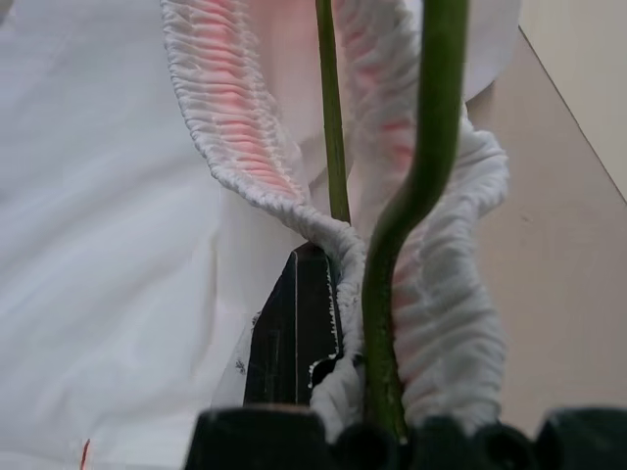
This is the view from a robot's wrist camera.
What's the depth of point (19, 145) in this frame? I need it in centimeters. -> 19.8 centimeters
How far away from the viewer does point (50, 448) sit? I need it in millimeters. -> 158 millimeters
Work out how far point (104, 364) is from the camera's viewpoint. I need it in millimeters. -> 168 millimeters
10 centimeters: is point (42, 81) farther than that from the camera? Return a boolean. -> true
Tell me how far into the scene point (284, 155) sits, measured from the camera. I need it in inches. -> 4.4 inches
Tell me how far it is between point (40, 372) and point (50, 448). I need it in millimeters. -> 31 millimeters
